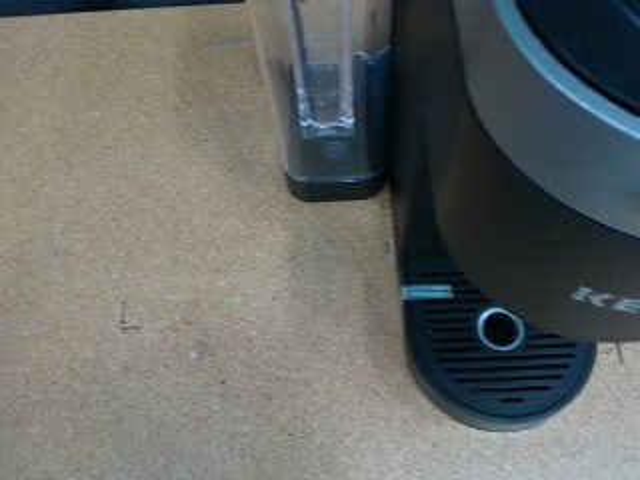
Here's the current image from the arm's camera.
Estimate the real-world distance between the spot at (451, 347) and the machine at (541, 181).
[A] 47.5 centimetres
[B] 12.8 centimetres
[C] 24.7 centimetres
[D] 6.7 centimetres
[C] 24.7 centimetres
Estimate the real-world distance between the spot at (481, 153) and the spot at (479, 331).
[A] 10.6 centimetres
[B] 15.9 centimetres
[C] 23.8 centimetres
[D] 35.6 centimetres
[C] 23.8 centimetres
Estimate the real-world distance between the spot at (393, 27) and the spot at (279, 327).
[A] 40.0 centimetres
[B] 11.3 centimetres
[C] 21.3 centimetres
[C] 21.3 centimetres
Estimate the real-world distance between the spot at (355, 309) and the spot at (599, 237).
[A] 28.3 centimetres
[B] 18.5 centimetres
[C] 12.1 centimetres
[A] 28.3 centimetres
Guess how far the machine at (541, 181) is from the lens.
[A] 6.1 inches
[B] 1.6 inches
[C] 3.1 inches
[A] 6.1 inches
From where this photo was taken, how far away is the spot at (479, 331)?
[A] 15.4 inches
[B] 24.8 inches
[A] 15.4 inches
